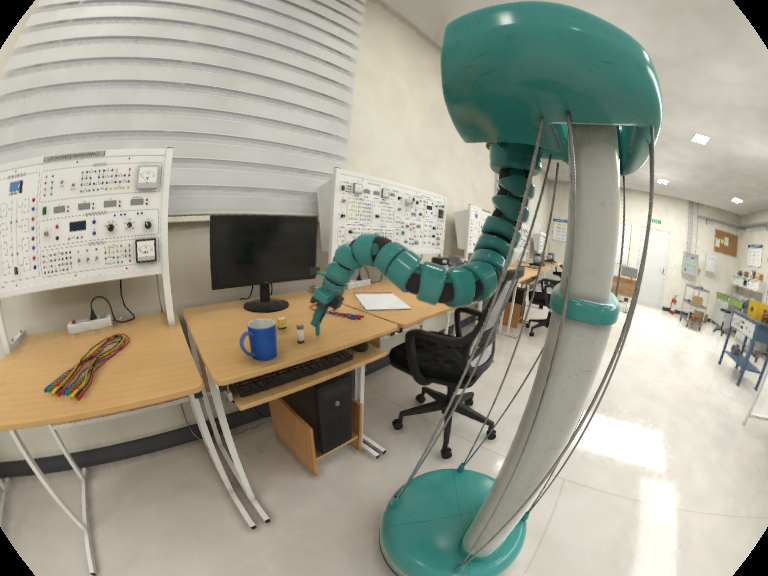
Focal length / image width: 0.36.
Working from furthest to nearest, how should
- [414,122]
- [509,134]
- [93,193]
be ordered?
1. [414,122]
2. [93,193]
3. [509,134]

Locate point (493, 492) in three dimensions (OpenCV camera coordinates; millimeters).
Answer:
(259, 484, 481)

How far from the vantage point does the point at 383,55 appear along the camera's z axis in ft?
4.933

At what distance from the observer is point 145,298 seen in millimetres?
860

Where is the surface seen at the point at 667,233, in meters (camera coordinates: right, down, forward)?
(7.363, -1.415, 4.215)

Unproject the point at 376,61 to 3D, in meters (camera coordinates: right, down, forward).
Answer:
(-0.054, -1.618, 1.477)

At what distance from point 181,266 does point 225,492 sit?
1.030 m

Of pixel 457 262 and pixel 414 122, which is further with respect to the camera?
pixel 414 122

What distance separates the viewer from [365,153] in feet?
5.306

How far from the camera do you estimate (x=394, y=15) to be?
4.760ft

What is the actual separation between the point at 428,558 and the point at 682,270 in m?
8.314

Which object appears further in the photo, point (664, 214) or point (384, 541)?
point (664, 214)

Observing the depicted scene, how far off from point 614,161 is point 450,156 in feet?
7.670

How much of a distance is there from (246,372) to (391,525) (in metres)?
0.689

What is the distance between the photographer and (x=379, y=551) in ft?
2.219

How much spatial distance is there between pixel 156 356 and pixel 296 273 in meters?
0.709

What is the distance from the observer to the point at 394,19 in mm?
1465

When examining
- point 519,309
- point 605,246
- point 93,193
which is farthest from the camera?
point 519,309

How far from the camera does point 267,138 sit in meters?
1.085

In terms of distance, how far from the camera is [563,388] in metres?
0.368

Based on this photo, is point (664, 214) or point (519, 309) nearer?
point (519, 309)

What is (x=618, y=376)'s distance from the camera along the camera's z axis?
6.095ft

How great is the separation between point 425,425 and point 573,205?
1504 mm
